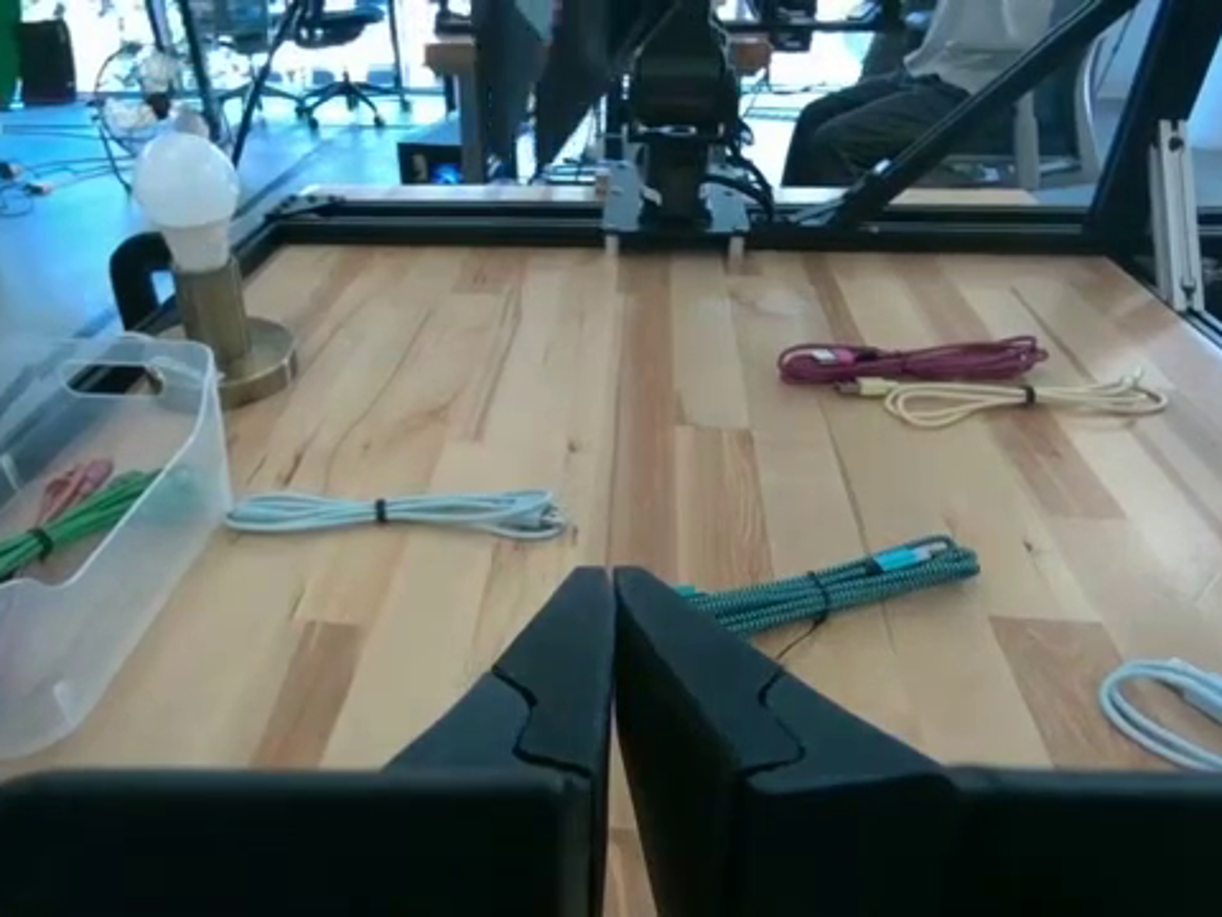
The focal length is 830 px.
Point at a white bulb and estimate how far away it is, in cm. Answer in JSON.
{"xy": [184, 166], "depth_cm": 46.5}
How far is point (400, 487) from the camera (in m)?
0.443
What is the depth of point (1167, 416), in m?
0.479
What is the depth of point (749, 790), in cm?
5.7
